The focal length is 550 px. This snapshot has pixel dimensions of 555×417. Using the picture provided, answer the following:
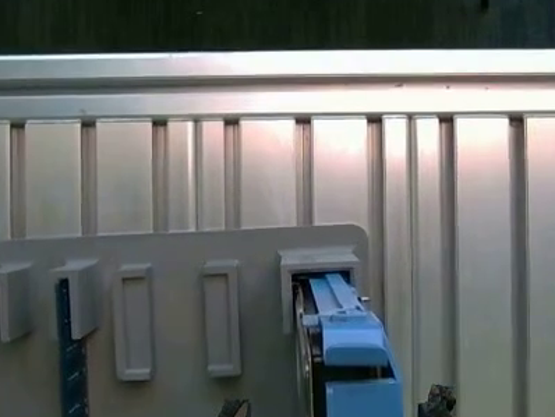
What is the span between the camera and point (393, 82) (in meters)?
0.303

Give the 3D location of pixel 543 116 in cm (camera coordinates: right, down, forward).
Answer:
(14.9, -5.2, 30.1)

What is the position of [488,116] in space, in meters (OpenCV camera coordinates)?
(0.118, -0.051, 0.302)

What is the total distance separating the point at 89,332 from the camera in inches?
11.91

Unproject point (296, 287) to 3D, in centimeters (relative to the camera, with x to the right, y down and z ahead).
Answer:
(0.9, 3.8, 26.3)

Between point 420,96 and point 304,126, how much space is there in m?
0.067

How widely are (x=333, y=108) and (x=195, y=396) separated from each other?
0.174m

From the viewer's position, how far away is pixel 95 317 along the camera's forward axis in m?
0.296

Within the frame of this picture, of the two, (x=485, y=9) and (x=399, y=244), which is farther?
(x=485, y=9)

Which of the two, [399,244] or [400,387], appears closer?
[400,387]

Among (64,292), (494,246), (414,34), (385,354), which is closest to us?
(385,354)

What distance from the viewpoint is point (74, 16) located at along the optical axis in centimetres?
111.6

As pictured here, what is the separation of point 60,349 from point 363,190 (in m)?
0.175

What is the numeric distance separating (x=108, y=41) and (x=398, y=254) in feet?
3.203

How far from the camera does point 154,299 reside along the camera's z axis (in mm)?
299

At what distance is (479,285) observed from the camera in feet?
0.998

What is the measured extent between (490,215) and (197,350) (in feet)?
0.580

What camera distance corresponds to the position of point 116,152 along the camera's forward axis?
307mm

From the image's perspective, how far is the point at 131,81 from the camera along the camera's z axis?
306 millimetres

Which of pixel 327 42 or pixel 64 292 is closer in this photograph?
pixel 64 292

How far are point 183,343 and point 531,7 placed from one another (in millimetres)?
1100

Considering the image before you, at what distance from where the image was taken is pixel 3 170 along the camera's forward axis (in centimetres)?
30.8

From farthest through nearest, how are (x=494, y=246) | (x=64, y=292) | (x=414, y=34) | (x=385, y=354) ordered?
(x=414, y=34) → (x=494, y=246) → (x=64, y=292) → (x=385, y=354)
